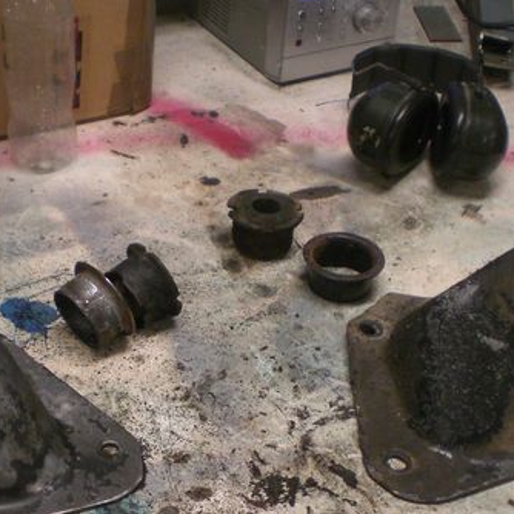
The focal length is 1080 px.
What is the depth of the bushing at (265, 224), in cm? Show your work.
Edge pixels: (228, 215), (304, 215)
Real span ~ 6.5 cm
Span in pixels = 304 - 228 = 76 px
Distance = focal length * real span / span in pixels = 1080 * 6.5 / 76 = 92.4 cm
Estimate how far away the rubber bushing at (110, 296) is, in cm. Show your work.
Edge pixels: (62, 319), (168, 269)
Real span ~ 8.9 cm
Span in pixels = sqrt((168 - 62)**2 + (319 - 269)**2) = 117 px
Distance = focal length * real span / span in pixels = 1080 * 8.9 / 117 = 82.2 cm
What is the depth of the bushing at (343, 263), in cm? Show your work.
Edge pixels: (303, 265), (384, 265)
Real span ~ 6.7 cm
Span in pixels = 384 - 303 = 81 px
Distance = focal length * real span / span in pixels = 1080 * 6.7 / 81 = 89.3 cm
